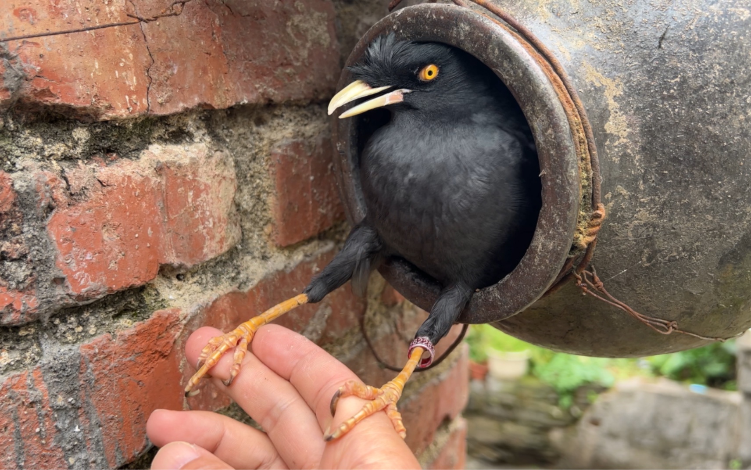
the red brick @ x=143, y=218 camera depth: 62.7 cm.
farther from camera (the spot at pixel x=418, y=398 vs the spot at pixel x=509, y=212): The spot at pixel x=418, y=398.
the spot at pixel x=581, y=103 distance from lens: 60.0 cm.
